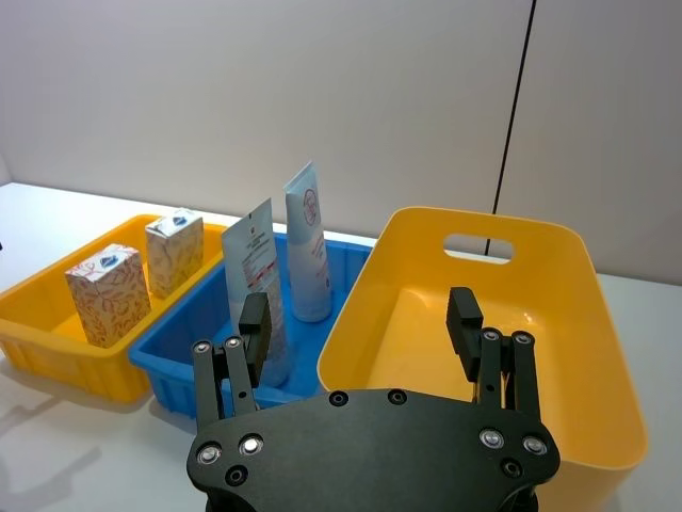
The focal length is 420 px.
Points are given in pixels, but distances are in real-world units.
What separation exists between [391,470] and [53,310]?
0.485 metres

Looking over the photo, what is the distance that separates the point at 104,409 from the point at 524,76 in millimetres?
569

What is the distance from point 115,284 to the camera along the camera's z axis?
389mm

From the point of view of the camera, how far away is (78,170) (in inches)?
30.70

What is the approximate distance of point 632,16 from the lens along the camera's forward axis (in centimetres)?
43.3

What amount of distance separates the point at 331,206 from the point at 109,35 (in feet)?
1.377

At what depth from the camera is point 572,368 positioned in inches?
13.40

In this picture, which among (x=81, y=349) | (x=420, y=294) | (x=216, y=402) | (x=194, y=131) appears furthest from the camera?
(x=194, y=131)

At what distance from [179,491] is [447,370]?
0.822 feet

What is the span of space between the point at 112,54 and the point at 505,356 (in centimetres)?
72.3

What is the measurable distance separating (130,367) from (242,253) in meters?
0.157

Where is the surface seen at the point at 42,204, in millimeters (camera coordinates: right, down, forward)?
(-541, -90, 746)

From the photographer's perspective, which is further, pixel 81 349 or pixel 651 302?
pixel 651 302

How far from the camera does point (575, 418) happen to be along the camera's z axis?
30.9cm

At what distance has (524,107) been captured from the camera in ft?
1.663

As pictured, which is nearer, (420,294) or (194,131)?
(420,294)

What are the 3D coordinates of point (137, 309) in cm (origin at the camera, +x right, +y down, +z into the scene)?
(-20.9, 5.7, 42.5)

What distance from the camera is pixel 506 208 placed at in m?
0.581

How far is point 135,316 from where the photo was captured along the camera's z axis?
0.425m

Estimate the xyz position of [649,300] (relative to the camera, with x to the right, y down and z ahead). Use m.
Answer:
(0.389, 0.058, 0.525)

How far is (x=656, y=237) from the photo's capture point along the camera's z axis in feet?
1.765

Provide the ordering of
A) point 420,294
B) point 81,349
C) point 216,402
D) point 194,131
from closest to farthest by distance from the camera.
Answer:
1. point 216,402
2. point 81,349
3. point 420,294
4. point 194,131

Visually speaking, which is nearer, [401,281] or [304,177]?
[304,177]
